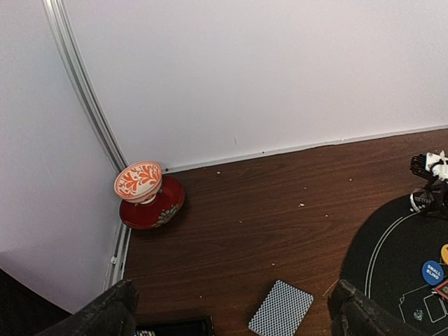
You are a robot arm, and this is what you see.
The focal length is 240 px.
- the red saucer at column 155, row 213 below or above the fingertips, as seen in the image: above
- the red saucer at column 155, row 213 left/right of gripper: left
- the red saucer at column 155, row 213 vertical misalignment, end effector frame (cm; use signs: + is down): 19.4
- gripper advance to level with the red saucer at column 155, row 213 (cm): 35.1
